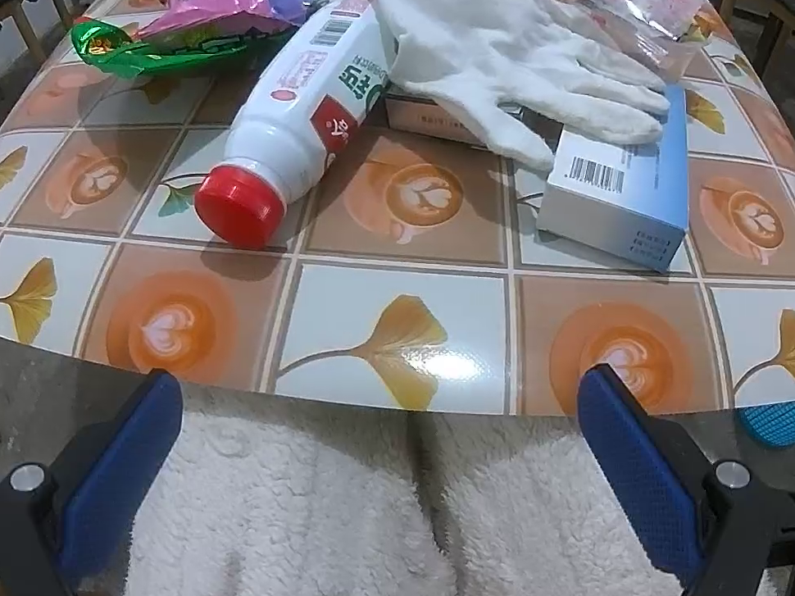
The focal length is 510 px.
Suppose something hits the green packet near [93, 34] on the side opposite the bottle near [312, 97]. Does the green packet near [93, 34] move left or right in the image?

right

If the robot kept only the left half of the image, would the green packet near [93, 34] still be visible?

yes

